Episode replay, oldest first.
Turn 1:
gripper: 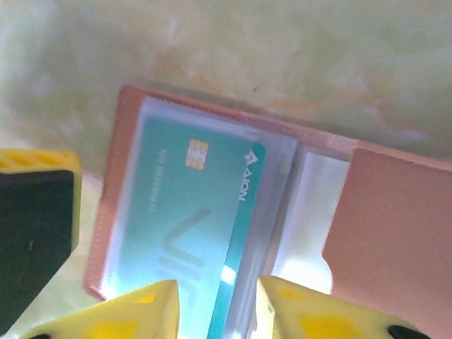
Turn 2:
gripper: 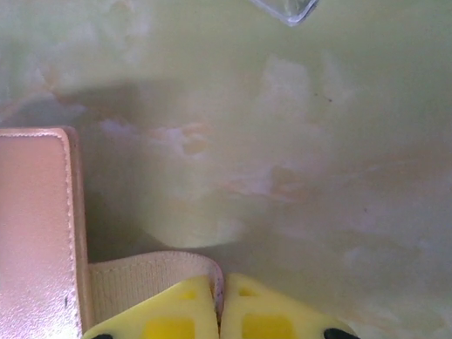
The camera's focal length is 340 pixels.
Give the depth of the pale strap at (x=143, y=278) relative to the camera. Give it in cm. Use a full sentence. The distance from the camera to the pale strap at (x=143, y=278) is 11.0 cm.
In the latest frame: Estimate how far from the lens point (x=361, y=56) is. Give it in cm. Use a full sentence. The distance between the lens and point (x=361, y=56) is 8.3 cm.
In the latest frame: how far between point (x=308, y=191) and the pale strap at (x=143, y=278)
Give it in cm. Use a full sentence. The distance of point (x=308, y=191) from the pale strap at (x=143, y=278) is about 6.0 cm.
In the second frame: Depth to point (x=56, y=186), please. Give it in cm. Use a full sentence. Measured from the camera, point (x=56, y=186) is 9.9 cm away.
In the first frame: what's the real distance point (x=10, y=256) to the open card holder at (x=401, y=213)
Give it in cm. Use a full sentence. The distance of point (x=10, y=256) from the open card holder at (x=401, y=213) is about 12.6 cm.
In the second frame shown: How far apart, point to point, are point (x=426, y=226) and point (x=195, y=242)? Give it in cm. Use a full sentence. The Euclidean distance from point (x=426, y=226) to point (x=195, y=242) measures 6.2 cm.
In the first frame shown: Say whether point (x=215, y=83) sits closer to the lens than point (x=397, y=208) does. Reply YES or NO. NO
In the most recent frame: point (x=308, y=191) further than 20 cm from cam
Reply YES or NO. NO
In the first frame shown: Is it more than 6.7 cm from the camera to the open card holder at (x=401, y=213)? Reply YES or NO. YES
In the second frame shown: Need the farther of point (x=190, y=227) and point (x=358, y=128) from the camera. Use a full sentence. In terms of distance to the camera, between point (x=190, y=227) and point (x=358, y=128) the larger belongs to point (x=190, y=227).
